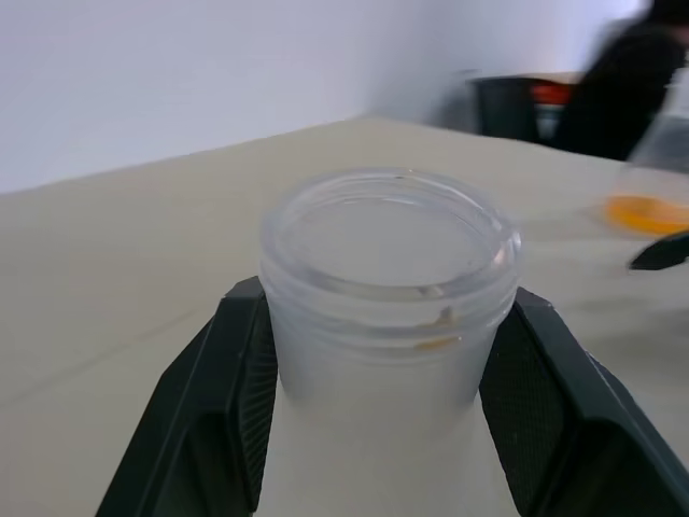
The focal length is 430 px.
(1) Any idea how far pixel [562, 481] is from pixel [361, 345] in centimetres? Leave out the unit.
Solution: 3.6
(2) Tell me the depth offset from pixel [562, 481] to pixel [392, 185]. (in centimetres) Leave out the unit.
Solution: 3.1
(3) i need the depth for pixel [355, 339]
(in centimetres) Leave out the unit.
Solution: 6.4
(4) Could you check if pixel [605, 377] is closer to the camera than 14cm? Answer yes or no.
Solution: yes
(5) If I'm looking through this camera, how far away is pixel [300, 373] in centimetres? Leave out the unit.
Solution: 7.5
